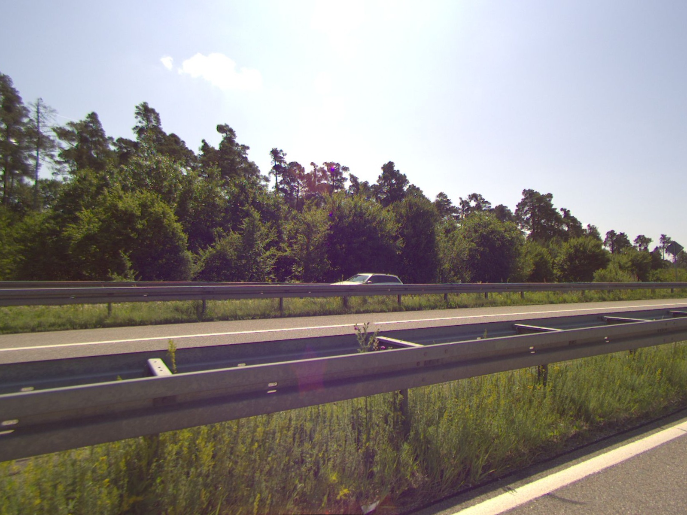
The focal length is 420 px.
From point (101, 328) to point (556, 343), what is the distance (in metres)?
7.47

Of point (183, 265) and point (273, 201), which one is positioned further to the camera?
point (273, 201)

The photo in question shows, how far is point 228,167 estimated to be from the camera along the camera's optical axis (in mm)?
49997

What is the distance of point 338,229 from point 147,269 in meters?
14.3

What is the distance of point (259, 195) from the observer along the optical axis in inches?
1435

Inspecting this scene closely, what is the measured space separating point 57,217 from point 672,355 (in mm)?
36908

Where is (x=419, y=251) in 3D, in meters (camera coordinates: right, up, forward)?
(6.31, 0.46, 35.30)

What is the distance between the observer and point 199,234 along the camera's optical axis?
113 ft

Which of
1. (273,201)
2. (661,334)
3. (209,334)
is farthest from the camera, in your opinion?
(273,201)

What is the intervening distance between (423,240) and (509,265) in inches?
592

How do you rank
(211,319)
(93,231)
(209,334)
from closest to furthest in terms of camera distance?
(209,334) → (211,319) → (93,231)

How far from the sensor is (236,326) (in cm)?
820

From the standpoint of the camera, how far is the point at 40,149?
148ft

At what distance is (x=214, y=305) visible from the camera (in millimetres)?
10110

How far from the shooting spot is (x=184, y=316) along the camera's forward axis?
902cm

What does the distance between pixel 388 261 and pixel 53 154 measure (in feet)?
154

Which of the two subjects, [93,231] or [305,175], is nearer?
[93,231]

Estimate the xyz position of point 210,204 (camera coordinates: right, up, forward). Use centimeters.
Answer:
(-1030, 397, 3240)

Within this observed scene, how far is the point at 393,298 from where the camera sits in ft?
42.6

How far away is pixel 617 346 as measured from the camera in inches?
191

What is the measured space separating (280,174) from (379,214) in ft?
82.8

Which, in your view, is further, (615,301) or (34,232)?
(34,232)

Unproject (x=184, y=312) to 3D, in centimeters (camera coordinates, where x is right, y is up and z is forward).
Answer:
(-364, -120, 953)
